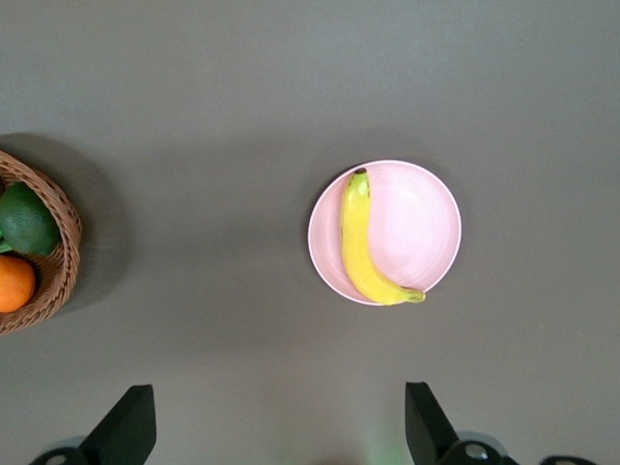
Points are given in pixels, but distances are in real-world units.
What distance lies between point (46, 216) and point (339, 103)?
376mm

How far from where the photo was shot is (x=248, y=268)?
591 millimetres

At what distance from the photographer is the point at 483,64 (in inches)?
19.95

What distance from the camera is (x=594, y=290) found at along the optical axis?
0.599 m

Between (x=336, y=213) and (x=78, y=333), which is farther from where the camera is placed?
(x=78, y=333)

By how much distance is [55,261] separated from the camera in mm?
577

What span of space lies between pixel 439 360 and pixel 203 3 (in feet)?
1.882

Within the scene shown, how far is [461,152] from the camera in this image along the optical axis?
540 mm

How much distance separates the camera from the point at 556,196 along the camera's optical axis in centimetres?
55.6

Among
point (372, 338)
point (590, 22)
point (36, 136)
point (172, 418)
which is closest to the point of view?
point (590, 22)

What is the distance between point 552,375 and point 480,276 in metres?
0.211

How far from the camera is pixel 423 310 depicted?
0.610 metres

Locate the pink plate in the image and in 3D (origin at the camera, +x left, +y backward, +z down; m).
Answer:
(420,230), at (-0.147, -0.568, -0.003)

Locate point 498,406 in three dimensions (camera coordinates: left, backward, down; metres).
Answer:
(-0.296, -0.663, 0.273)

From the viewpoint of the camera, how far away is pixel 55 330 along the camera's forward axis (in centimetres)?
62.4

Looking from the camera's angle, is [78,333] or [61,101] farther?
[78,333]

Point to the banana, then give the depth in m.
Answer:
(361, 240), 0.546 m

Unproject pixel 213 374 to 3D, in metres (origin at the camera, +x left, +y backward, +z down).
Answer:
(0.147, -0.647, 0.217)

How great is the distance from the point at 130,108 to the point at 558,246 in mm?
592
